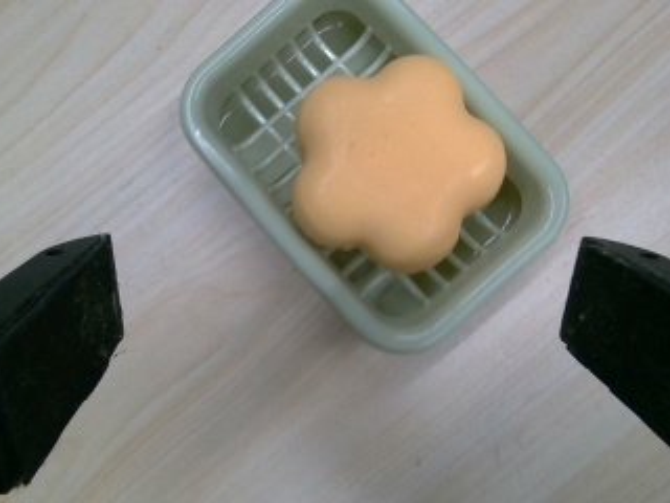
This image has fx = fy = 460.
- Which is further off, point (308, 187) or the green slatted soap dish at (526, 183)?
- the green slatted soap dish at (526, 183)
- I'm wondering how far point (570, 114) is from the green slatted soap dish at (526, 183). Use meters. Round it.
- approximately 0.05 m
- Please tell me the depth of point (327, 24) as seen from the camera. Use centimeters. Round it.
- approximately 17 cm
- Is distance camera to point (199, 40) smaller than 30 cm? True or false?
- true
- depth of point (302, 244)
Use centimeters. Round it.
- approximately 14 cm
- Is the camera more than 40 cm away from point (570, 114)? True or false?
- false
